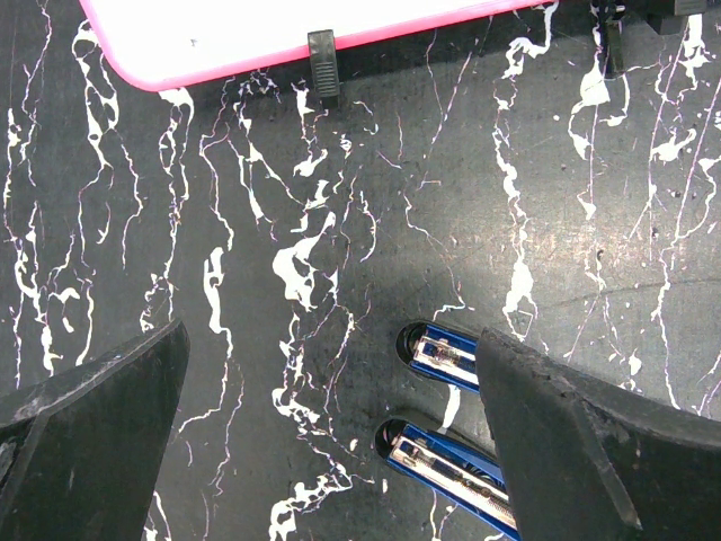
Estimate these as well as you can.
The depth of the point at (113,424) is 99 mm.
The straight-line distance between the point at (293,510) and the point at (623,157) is 267 mm.
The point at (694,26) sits 251 mm from the camera.
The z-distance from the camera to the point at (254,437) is 290 mm.
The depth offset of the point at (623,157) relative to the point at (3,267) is -70 mm.
